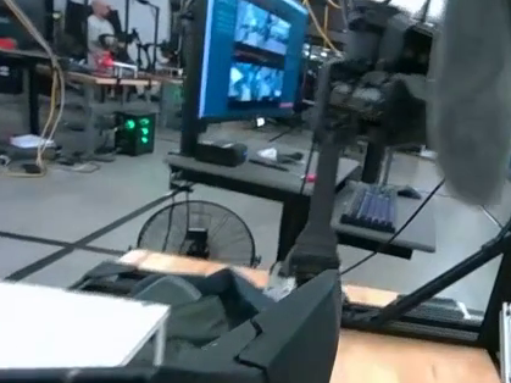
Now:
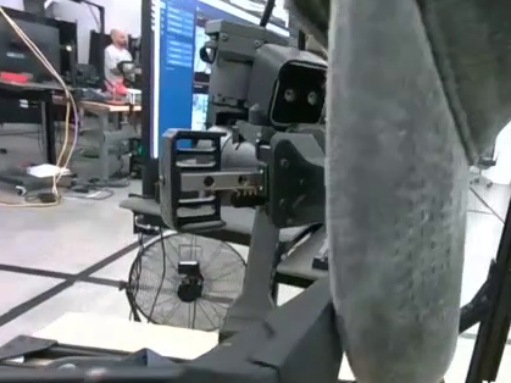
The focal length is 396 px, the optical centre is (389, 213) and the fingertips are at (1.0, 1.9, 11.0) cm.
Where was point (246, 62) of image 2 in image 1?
[378, 30]
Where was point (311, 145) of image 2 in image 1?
[419, 85]
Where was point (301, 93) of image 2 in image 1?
[415, 53]
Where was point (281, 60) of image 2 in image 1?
[404, 26]
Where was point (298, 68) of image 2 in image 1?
[415, 33]
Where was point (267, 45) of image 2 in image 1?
[394, 17]
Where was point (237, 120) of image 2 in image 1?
[365, 72]
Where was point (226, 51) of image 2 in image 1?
[366, 22]
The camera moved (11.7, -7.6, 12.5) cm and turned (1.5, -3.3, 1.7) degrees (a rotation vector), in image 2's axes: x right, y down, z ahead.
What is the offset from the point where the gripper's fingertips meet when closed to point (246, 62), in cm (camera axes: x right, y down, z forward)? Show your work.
Match in image 1: (378, 30)
Lens distortion: small
With the camera's turn undone = (378, 30) rotated by (-1.5, 3.3, -1.7) degrees = (396, 43)
Disparity in x = 396 - 246 = 150 px
Pixels from centre = 396 - 389 = 7 px
Depth = (focal length × move right - pixels from centre × move ahead) / disparity = (396 × 11.7 - 7 × 12.5) / 150 = (4633.2 - 87.5) / 150 = 4545.7 / 150 = 30.3 cm
Right of the camera = (x - centre x) × depth / focal length = (246 - 389) × 30.3 / 396 = -10.9 cm
Down from the camera = (y - centre y) × depth / focal length = (62 - 213) × 30.3 / 396 = -11.6 cm
From the fingertips = (right, down, depth) - fingertips = (-10.9, -11.6, 30.3) - (1.0, 1.9, 11.0) = (-11.9, -13.5, 19.3) cm
Is that point where the fingertips would close? no
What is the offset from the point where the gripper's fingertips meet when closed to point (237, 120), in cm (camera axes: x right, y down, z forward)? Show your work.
Match in image 1: (365, 72)
Lens distortion: small
With the camera's turn undone = (365, 72) rotated by (-1.5, 3.3, -1.7) degrees = (384, 84)
Disparity in x = 384 - 237 = 147 px
Pixels from centre = 384 - 389 = -5 px
Depth = (focal length × move right - pixels from centre × move ahead) / disparity = (396 × 11.7 - (-5) × 12.5) / 147 = (4633.2 - (-62.5)) / 147 = 4695.7 / 147 = 31.9 cm
Right of the camera ≈ -12.4 cm
Down from the camera ≈ -7.6 cm
From the fingertips = (right, down, depth) - fingertips = (-12.4, -7.6, 31.9) - (1.0, 1.9, 11.0) = (-13.4, -9.5, 20.9) cm
Is that point where the fingertips would close? no
